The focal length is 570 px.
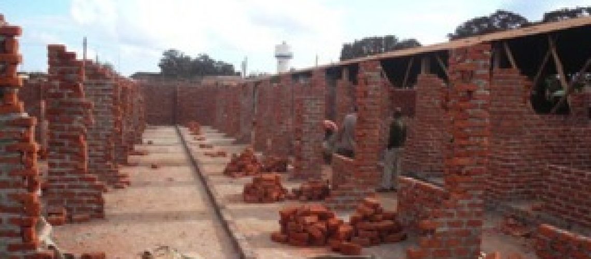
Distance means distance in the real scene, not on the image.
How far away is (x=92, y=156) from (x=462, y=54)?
681cm

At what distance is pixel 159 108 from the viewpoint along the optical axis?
33969 mm

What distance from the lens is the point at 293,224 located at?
744cm

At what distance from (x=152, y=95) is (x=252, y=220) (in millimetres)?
26551

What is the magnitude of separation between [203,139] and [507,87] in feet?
50.1

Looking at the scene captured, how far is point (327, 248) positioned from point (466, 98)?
258 centimetres

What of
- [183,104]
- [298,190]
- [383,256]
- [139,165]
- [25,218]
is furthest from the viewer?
[183,104]

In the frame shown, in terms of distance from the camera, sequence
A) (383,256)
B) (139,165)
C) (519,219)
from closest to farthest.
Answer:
(383,256) → (519,219) → (139,165)

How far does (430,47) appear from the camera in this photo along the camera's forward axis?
14125mm

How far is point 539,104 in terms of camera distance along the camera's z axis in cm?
1212

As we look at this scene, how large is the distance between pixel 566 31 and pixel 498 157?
2265 millimetres

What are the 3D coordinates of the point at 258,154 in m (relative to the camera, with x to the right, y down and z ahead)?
(-1.15, 0.78, 17.89)

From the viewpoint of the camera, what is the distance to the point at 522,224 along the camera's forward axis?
853 cm

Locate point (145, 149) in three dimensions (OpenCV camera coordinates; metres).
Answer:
(-5.00, 0.66, 18.91)

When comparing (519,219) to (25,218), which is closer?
(25,218)

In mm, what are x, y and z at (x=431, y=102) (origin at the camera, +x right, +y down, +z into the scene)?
(2851, -562, 11938)

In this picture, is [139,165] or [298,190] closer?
[298,190]

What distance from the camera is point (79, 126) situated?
8062 millimetres

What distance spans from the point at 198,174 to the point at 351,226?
6.67 metres

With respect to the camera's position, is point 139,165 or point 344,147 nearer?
point 344,147

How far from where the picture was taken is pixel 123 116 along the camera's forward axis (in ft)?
50.5

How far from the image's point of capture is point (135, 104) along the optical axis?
22078 millimetres

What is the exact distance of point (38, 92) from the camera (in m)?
15.5
